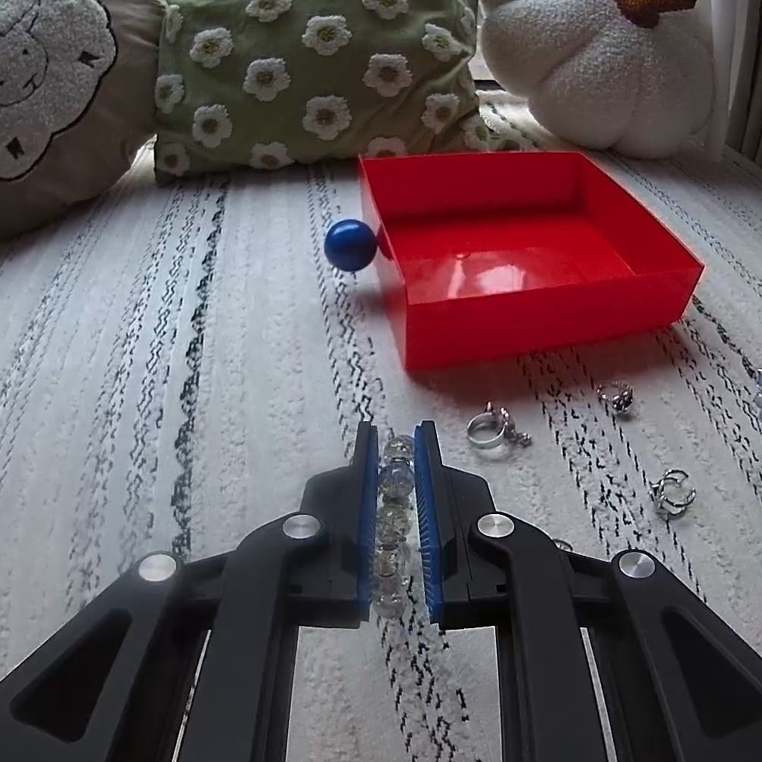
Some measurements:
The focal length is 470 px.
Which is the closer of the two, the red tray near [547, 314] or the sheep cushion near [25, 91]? the red tray
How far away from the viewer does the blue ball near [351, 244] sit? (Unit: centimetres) 28.3 centimetres
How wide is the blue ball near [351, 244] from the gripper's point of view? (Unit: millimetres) 34 millimetres
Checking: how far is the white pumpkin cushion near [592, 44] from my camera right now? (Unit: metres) 0.415 metres
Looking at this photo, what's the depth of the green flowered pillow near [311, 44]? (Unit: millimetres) 387 millimetres
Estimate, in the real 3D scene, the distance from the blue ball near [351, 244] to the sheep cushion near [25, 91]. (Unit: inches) 15.8 inches
